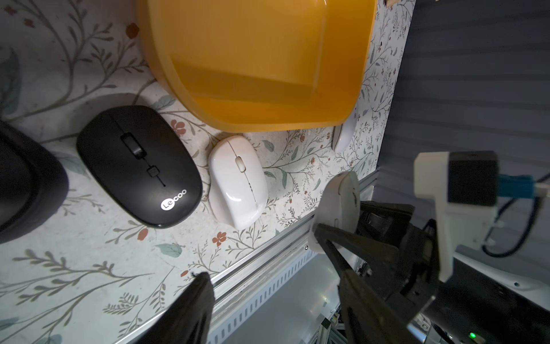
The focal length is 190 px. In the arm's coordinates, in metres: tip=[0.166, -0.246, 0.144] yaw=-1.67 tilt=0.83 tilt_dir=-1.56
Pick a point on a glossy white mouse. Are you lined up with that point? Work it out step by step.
Glossy white mouse: at (237, 196)
Going straight down, the gripper lands at: (185, 205)
Offset right in the image ≈ 0.049 m
Offset up in the image ≈ -0.012 m (measured parallel to the ground, though from here the point appears above the landing spot)
Image right, in the arm's axes = (cos(yaw), sin(yaw)) = (cos(-1.67), sin(-1.67)) = (-0.099, -0.995)
Image up, in the arm's axes = (-sin(yaw), cos(yaw)) = (0.995, -0.099)
Move = offset right · image right + offset up · image up = 0.049 · (-0.099, -0.995) + (-0.012) · (0.995, -0.099) = (-0.017, -0.048) m
Goal = tip + move = (0.166, -0.246) + (-0.017, -0.048) = (0.149, -0.294) m
Distance to move = √((-0.017)² + (-0.048)²) = 0.051 m
Lined up (within 0.02 m)? 0.051 ≥ 0.02, so no
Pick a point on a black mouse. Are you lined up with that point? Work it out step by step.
Black mouse: at (136, 158)
Going straight down, the gripper lands at: (185, 205)
Offset right in the image ≈ -0.023 m
Offset up in the image ≈ 0.043 m
Image right, in the arm's axes = (cos(yaw), sin(yaw)) = (cos(-1.67), sin(-1.67)) = (-0.099, -0.995)
Image up, in the arm's axes = (-sin(yaw), cos(yaw)) = (0.995, -0.099)
Move = offset right · image right + offset up · image up = -0.023 · (-0.099, -0.995) + 0.043 · (0.995, -0.099) = (0.045, 0.019) m
Goal = tip + move = (0.166, -0.246) + (0.045, 0.019) = (0.211, -0.227) m
Distance to move = √(0.045² + 0.019²) = 0.049 m
Lined up (within 0.02 m)? 0.049 ≥ 0.02, so no
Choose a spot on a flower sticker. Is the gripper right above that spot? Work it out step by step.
Flower sticker: at (220, 238)
Going straight down, the gripper lands at: (185, 205)
Offset right in the image ≈ 0.043 m
Offset up in the image ≈ -0.075 m
Image right, in the arm's axes = (cos(yaw), sin(yaw)) = (cos(-1.67), sin(-1.67)) = (-0.099, -0.995)
Image up, in the arm's axes = (-sin(yaw), cos(yaw)) = (0.995, -0.099)
Move = offset right · image right + offset up · image up = 0.043 · (-0.099, -0.995) + (-0.075) · (0.995, -0.099) = (-0.079, -0.035) m
Goal = tip + move = (0.166, -0.246) + (-0.079, -0.035) = (0.087, -0.281) m
Distance to move = √((-0.079)² + (-0.035)²) = 0.086 m
Lined up (within 0.02 m)? 0.086 ≥ 0.02, so no
